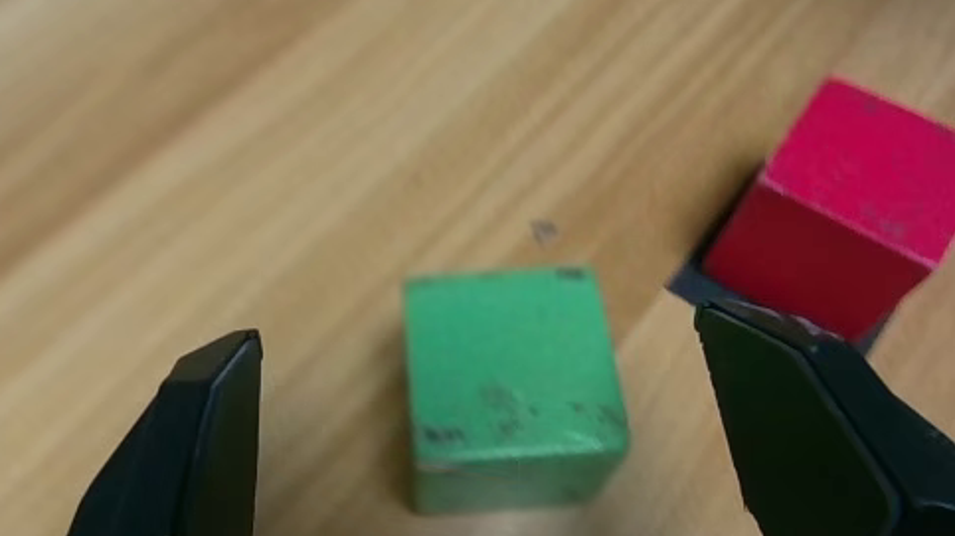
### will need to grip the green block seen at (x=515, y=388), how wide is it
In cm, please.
3.9 cm

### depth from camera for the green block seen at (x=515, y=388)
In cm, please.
14.5 cm

